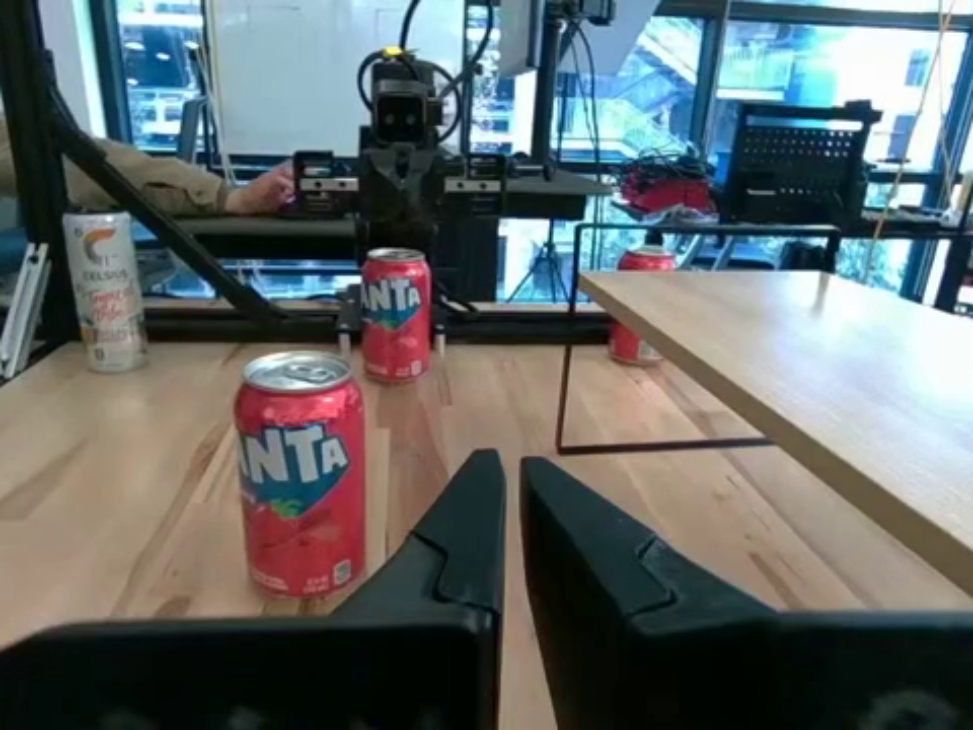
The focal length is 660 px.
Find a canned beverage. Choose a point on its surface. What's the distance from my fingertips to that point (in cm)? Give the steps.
Where the fingertips would meet: pixel (526, 476), depth ≈ 10.9 cm
Canned beverage: pixel (301, 416), depth ≈ 31.1 cm
Forward = object depth - fingertip depth = 31.1 - 10.9 = 20.2 cm
Right of the fingertips ≈ -8.7 cm
Down from the fingertips ≈ 0.6 cm
Straight-line distance = √(forward² + right² + down²) = √(20.2² + (-8.7)² + 0.6²) = 22.0 cm
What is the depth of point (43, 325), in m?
0.70
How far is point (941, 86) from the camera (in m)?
2.71
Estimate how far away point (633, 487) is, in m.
0.48
